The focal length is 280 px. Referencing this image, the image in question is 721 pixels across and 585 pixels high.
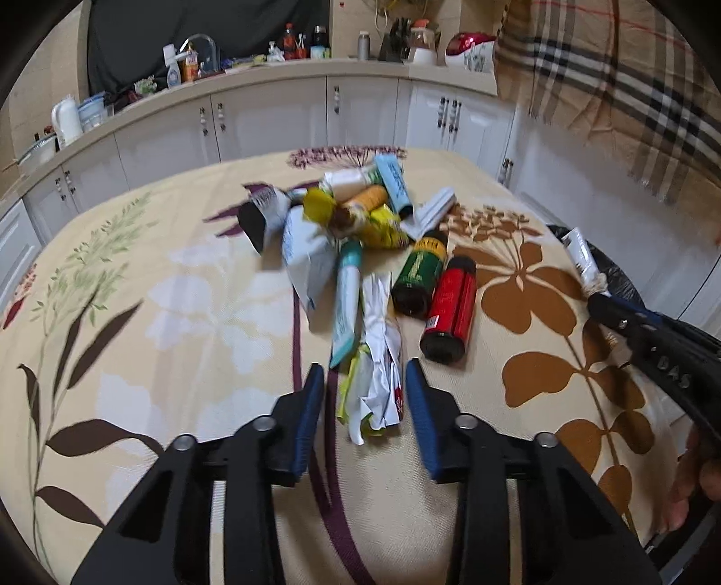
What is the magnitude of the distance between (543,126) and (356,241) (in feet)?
2.027

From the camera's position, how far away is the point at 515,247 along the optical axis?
20.8 cm

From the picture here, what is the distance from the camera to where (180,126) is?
0.698 meters

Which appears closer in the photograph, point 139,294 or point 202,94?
point 139,294

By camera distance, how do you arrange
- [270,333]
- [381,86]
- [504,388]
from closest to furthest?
[504,388]
[270,333]
[381,86]

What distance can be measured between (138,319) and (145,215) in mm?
188

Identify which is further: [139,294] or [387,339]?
[139,294]

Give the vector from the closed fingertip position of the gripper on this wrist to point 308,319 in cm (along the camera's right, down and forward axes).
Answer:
(-2.9, -2.5, 1.1)

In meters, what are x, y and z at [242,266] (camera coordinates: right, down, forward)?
(-0.086, -0.025, 0.182)

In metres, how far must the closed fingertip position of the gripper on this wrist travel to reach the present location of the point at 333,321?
0.037

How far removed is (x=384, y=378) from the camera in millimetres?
113

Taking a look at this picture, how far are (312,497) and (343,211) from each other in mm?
149

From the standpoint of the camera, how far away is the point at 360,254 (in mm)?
172

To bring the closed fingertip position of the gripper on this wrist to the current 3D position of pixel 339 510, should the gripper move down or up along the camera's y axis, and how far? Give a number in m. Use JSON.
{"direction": "down", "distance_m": 0.049}

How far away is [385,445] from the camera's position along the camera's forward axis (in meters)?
0.108

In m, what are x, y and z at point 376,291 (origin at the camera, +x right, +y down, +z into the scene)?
(0.006, -0.005, 0.145)

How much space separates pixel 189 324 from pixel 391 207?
0.562ft

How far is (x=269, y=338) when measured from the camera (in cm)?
14.4

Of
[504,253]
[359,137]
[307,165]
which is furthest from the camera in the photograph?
[359,137]

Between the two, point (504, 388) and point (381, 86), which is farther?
point (381, 86)

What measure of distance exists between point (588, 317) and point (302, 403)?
20.3cm

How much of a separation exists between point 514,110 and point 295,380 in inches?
30.18

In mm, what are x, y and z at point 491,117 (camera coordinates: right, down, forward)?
(354, -515, 583)

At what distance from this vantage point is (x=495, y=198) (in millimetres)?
269

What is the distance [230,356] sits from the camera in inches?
5.28

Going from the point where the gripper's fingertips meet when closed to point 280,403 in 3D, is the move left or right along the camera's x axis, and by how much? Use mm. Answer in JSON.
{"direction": "left", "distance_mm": 30}

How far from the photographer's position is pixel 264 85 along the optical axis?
0.719 metres
